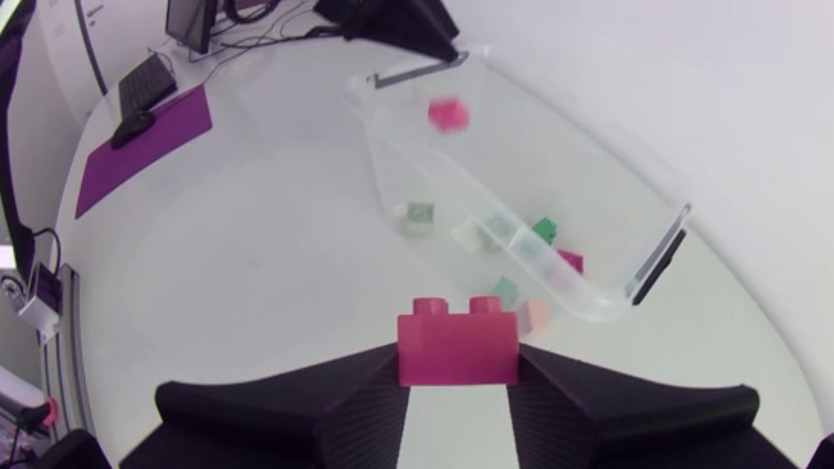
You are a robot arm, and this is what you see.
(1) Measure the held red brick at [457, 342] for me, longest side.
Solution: 3.1 cm
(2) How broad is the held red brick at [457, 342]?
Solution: 1.9 cm
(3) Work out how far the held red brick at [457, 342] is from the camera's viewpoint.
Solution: 8.8 cm
